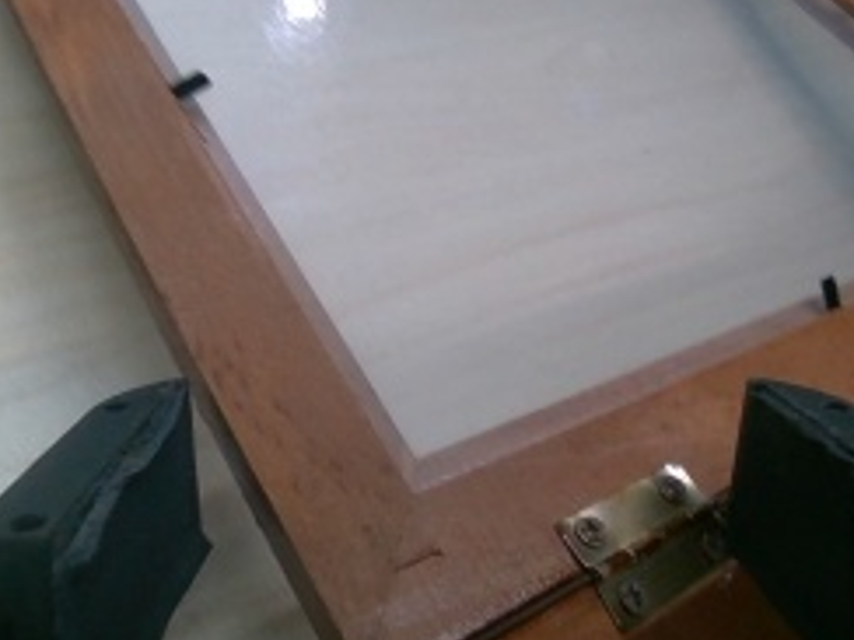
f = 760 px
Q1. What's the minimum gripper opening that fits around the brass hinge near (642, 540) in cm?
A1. ~1.2 cm

